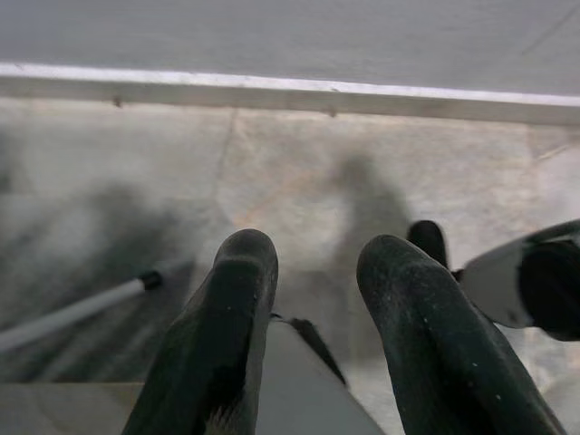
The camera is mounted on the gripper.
The spot at pixel (172, 241) sits 647 mm from the camera.
The vector from the spot at pixel (316, 37) to the spot at pixel (130, 338) has a length of 553 mm.
The camera sees the spot at pixel (181, 56) at a depth of 525 mm.
Of the two, the spot at pixel (153, 33) and the spot at pixel (430, 91), the one nearest the camera is the spot at pixel (153, 33).
The spot at pixel (172, 241) and the spot at pixel (430, 91) sit about 506 mm from each other.
Between the spot at pixel (316, 37) and the spot at pixel (432, 154), the one that comes first in depth is the spot at pixel (316, 37).
The camera depth at the spot at pixel (130, 338) is 623 mm.
